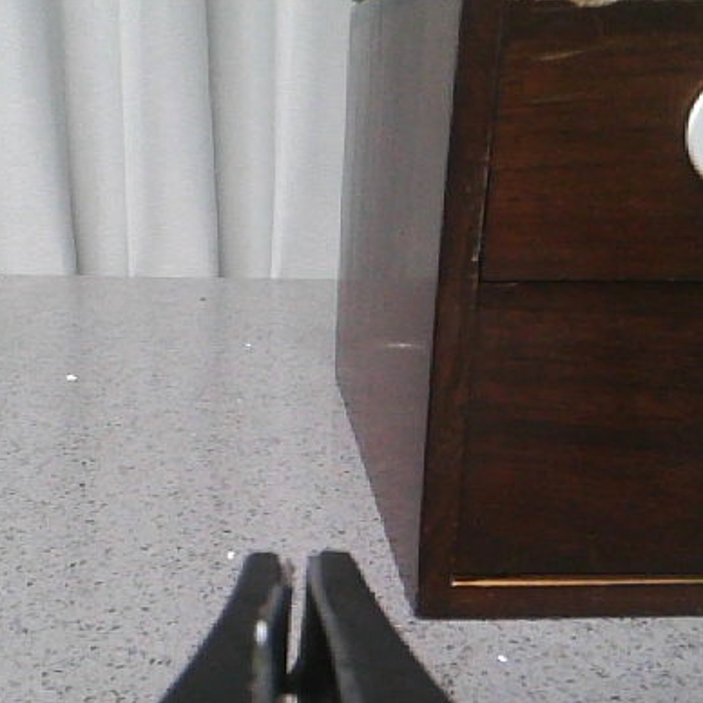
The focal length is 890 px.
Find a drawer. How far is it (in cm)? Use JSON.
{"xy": [597, 198], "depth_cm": 26.1}
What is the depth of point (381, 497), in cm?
36.8
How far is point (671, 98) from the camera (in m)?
0.254
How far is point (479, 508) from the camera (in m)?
0.290
